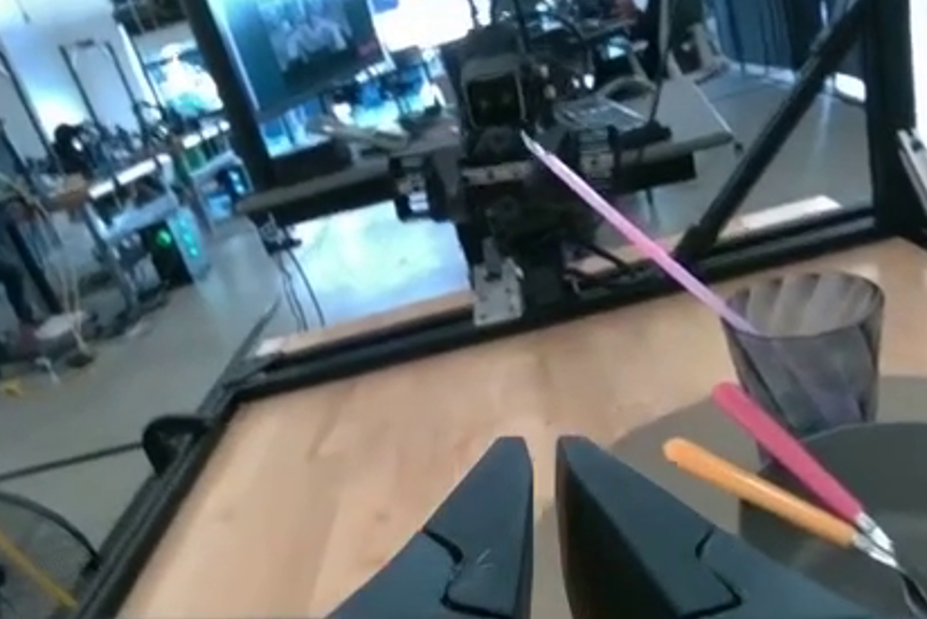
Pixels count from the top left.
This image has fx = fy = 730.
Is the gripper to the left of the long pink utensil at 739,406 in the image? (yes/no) yes
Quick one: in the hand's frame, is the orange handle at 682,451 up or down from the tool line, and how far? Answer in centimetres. 13.2cm down
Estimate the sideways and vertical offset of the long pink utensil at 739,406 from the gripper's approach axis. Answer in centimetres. 13.9cm right, 11.9cm down
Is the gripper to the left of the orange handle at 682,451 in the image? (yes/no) yes
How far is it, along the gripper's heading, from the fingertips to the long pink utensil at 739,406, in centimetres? 26.9cm
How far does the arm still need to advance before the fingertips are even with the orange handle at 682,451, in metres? 0.242m
